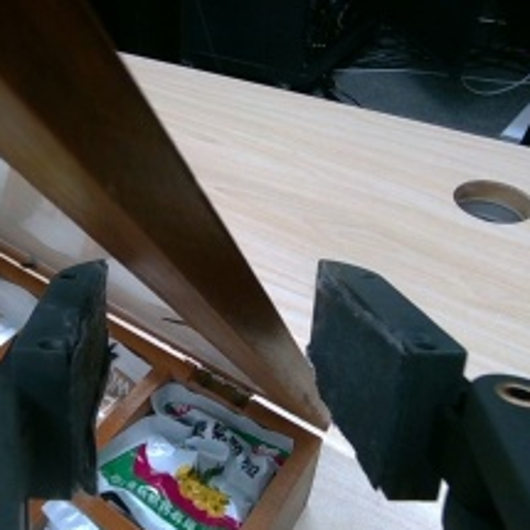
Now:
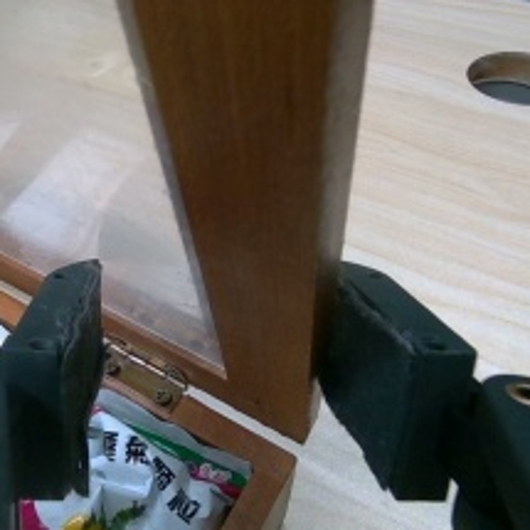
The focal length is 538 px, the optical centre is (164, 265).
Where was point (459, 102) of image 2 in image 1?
[445, 216]
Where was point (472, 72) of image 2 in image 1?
[457, 193]
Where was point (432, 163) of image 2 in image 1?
[423, 262]
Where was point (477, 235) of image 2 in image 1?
[453, 317]
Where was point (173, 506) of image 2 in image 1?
[243, 466]
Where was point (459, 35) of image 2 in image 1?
[449, 164]
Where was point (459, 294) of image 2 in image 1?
hidden
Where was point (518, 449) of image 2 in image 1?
on the gripper
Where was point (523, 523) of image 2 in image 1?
on the gripper
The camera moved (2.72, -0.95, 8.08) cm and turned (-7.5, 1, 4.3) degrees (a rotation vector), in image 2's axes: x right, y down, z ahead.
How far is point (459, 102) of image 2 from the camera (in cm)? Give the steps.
Match in image 1: (445, 216)
Lens distortion: small
Corrected for the turn = (445, 216) rotated by (7.5, -1, -4.3) degrees = (432, 123)
Parallax in x = 432 - 459 = -27 px
Pixels from centre = 432 - 164 = 268 px
Depth = (focal length × move right - pixels from centre × move ahead) / parallax = (538 × 2.72 - 268 × 8.08) / (-27) = (1463.36 - 2165.44) / (-27) = -702.08 / (-27) = 26.0 cm
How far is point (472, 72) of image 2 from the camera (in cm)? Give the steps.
Match in image 1: (457, 193)
Lens distortion: small
Corrected for the turn = (457, 193) rotated by (7.5, -1, -4.3) degrees = (444, 99)
Parallax in x = 444 - 472 = -28 px
Pixels from centre = 444 - 164 = 280 px
Depth = (focal length × move right - pixels from centre × move ahead) / parallax = (538 × 2.72 - 280 × 8.08) / (-28) = (1463.36 - 2262.4) / (-28) = -799.04 / (-28) = 28.5 cm
